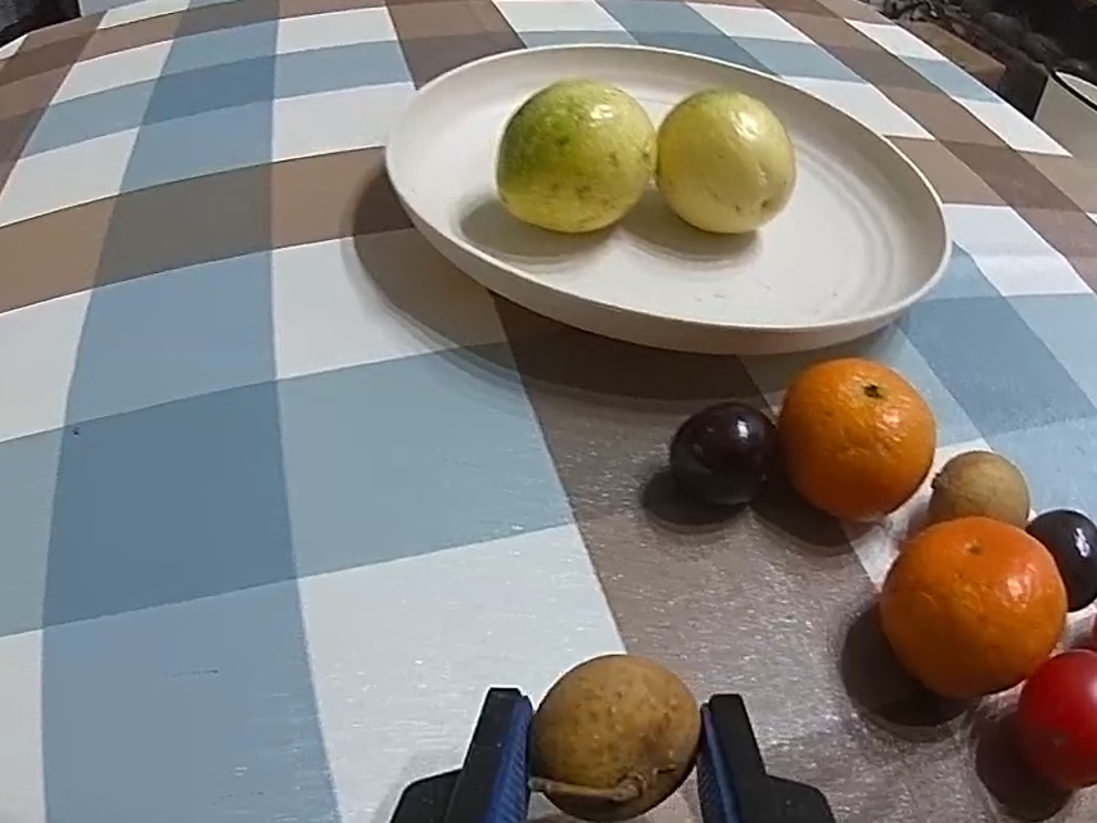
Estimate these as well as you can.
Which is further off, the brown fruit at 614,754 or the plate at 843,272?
The plate
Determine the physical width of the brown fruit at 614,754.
2.5 centimeters
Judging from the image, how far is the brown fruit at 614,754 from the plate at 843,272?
20.6 centimeters
